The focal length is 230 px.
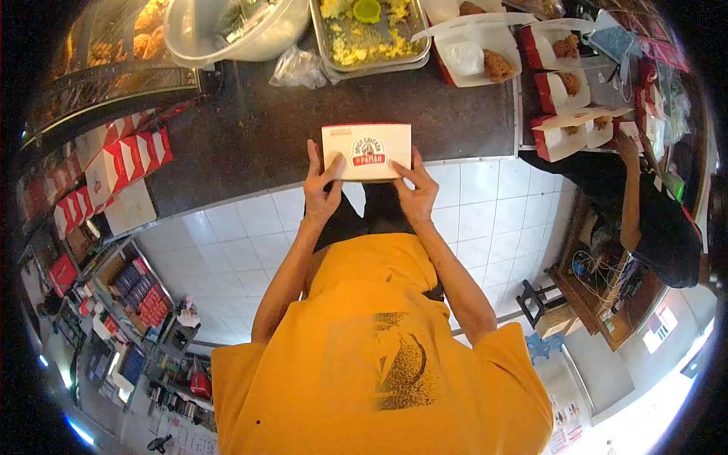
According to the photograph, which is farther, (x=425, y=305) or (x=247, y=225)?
(x=247, y=225)

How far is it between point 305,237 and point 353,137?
220mm

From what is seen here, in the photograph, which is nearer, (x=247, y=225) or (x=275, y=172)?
(x=275, y=172)

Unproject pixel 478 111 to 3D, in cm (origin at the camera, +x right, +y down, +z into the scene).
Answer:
(25.6, -27.3, 46.5)

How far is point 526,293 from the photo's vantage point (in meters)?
1.972

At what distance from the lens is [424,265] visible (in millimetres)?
457

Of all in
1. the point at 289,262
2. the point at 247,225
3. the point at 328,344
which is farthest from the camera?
the point at 247,225

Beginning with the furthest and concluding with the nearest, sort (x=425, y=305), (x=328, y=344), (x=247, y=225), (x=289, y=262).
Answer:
(x=247, y=225) → (x=289, y=262) → (x=425, y=305) → (x=328, y=344)

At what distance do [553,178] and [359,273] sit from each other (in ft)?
6.132

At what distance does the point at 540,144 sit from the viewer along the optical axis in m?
0.478

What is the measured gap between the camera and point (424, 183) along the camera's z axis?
1.480ft

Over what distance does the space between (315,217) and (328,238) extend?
0.112 m

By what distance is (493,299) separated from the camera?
6.779 feet

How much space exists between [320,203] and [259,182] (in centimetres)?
20.2

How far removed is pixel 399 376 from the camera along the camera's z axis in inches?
7.99

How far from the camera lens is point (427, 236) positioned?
46.5 centimetres

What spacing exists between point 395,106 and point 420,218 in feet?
0.832

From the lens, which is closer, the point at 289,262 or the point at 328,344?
the point at 328,344

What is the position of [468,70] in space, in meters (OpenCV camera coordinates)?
(0.205, -0.326, 0.377)

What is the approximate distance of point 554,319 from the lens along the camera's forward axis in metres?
1.683

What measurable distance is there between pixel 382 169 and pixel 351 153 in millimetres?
71

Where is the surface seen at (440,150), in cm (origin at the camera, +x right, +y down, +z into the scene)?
(16.7, -18.0, 52.2)

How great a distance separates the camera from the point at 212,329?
201.3 centimetres
